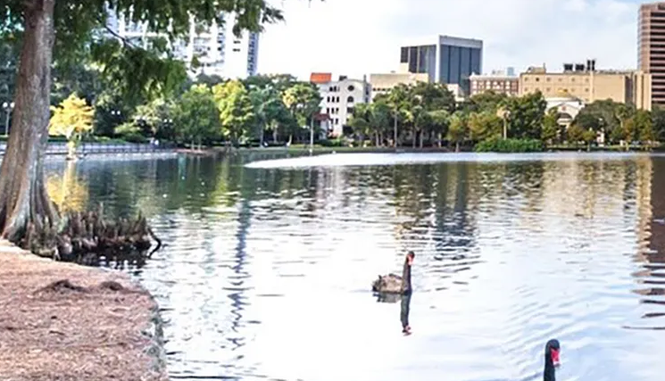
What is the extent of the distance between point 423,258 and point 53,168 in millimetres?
39376

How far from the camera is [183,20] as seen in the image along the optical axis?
19.1 m

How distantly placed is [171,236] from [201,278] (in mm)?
6422

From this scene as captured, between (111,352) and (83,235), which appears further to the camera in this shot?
(83,235)

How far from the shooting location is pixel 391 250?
63.6ft

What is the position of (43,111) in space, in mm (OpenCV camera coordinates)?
(-5359, -1470, 17549)

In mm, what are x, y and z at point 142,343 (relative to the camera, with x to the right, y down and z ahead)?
(-1561, 1254, 7718)

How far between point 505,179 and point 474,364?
38.1 m

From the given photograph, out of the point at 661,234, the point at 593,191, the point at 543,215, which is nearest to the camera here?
the point at 661,234

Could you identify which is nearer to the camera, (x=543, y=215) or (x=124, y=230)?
(x=124, y=230)

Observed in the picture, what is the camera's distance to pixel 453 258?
18013 mm

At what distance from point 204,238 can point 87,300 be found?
11502 millimetres

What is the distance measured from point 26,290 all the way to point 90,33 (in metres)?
12.9

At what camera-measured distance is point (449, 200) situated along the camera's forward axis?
109 feet

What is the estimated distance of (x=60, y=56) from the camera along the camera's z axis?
22436 millimetres

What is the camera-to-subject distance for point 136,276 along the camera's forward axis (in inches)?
617

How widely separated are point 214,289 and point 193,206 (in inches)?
620

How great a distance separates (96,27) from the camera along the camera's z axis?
2185cm

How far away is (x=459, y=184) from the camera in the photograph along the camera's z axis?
4328 centimetres

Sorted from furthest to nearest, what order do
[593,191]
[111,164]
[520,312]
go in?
[111,164]
[593,191]
[520,312]

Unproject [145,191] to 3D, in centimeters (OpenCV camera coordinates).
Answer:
(-719, 4, 3637)

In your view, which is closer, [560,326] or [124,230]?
[560,326]

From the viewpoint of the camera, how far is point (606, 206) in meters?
30.7
